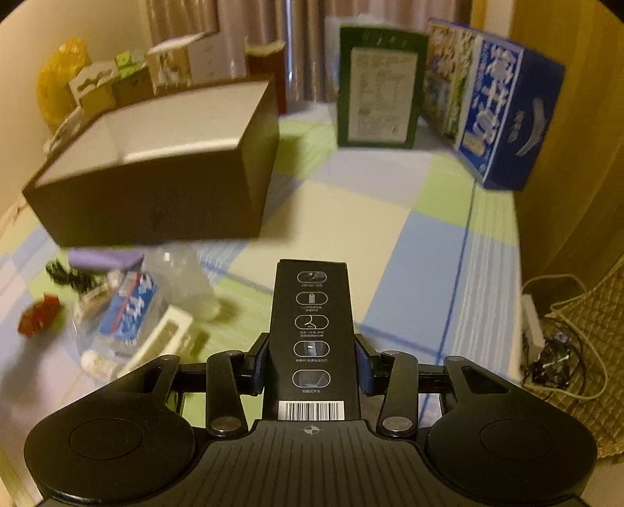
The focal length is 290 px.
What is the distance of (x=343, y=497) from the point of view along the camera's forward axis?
0.124 ft

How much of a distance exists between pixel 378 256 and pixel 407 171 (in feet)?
0.578

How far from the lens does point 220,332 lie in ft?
0.823

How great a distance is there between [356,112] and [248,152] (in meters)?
0.216

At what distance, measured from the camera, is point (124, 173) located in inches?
9.32

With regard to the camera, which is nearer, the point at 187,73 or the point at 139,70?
the point at 187,73

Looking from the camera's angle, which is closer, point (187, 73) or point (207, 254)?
point (207, 254)

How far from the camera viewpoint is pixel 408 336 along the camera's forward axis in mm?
242

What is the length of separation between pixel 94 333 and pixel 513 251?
0.490 metres

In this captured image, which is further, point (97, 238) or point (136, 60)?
point (136, 60)

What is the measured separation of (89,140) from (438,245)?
572mm

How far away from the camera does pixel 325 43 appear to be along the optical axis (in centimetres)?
108.2

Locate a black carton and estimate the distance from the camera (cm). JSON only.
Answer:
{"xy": [312, 332], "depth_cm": 12.4}

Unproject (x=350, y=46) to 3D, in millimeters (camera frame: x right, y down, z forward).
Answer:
(51, -293, 298)

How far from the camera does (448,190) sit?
36.6cm

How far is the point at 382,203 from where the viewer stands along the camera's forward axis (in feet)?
1.143

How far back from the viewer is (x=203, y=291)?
23.8 centimetres

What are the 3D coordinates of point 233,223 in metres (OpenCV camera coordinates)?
(-0.082, -0.049, 0.299)
